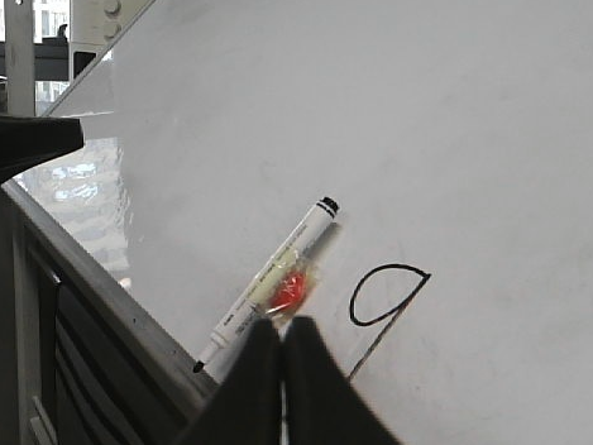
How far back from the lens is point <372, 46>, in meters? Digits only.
0.520
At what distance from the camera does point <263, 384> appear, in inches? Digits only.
3.4
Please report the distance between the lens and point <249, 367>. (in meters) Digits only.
0.092
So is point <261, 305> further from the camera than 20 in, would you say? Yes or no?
no
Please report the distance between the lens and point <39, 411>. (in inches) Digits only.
40.8
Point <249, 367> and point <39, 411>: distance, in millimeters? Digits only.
1074
